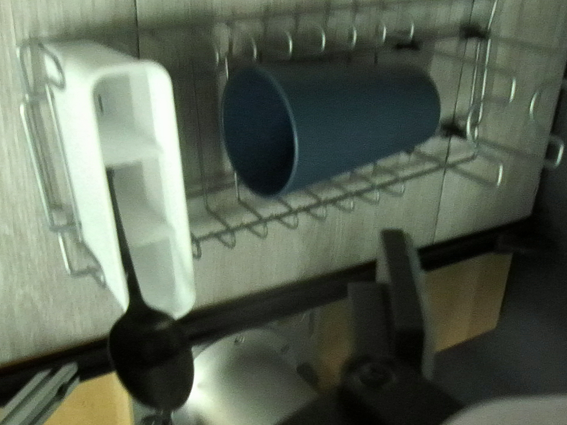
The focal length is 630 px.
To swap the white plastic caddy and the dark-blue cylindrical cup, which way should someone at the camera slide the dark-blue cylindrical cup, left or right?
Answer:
left
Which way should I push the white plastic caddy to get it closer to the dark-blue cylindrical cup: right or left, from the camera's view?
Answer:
right
